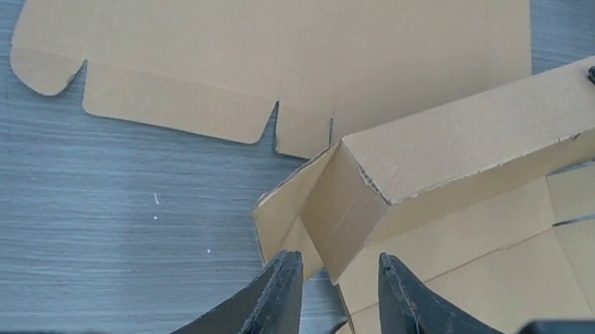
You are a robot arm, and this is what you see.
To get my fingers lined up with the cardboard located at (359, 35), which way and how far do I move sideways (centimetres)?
I'd say 1.8 cm to the right.
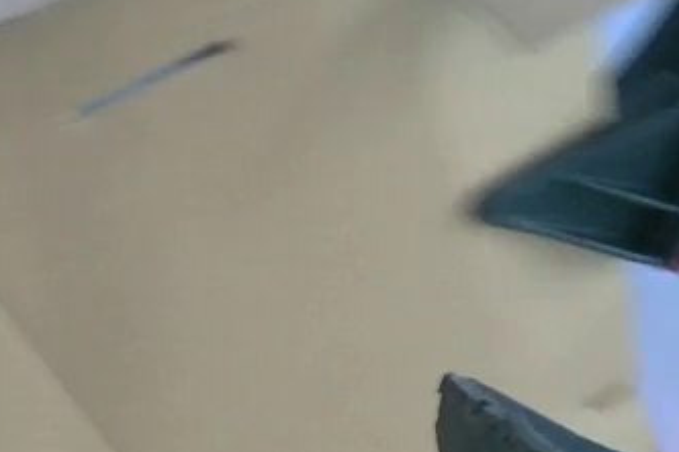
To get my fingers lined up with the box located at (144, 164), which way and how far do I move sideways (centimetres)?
I'd say 2.3 cm to the left.
